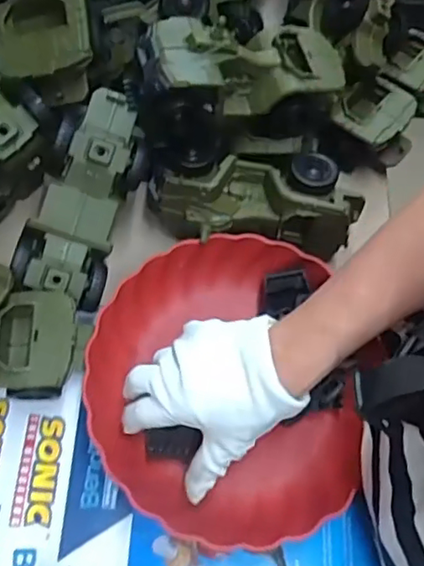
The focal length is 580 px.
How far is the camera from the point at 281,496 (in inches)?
18.93

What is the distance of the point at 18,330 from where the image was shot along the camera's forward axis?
19.36 inches

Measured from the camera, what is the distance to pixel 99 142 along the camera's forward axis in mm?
474

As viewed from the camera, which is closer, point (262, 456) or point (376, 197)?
point (262, 456)

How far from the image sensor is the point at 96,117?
482 mm

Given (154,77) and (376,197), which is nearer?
(154,77)

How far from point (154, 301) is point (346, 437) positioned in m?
0.197

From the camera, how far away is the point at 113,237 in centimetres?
57.4

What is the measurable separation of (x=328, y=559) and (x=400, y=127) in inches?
15.18

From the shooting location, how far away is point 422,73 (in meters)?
0.582

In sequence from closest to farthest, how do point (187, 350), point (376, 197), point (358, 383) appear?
1. point (358, 383)
2. point (187, 350)
3. point (376, 197)

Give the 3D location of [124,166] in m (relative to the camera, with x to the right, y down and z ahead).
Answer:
(-0.075, -0.100, 0.491)

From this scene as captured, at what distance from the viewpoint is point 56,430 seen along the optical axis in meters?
0.503

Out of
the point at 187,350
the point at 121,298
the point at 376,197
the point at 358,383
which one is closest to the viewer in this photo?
the point at 358,383

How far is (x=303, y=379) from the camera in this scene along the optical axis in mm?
411

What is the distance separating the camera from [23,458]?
496mm

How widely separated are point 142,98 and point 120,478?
0.303 metres

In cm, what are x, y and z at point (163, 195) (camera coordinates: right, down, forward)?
(-4.4, -7.9, 52.0)

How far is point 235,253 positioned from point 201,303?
0.055m

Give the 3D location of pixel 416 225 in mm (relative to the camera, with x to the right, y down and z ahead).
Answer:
(129, -37, 371)

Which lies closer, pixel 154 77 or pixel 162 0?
pixel 154 77

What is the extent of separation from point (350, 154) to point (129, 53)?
242 mm

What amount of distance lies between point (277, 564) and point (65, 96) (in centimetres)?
41.2
